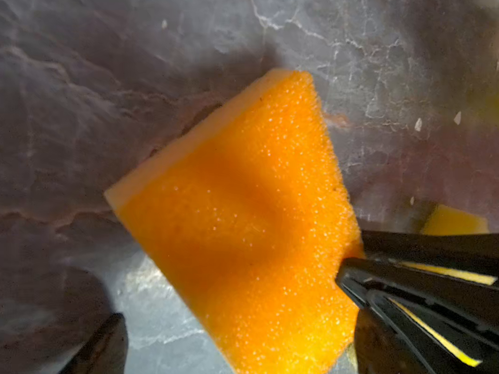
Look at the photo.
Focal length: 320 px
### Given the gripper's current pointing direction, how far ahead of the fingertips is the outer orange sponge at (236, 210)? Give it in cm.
1.6 cm

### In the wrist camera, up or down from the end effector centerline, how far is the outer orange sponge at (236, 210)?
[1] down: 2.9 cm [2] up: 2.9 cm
[2]

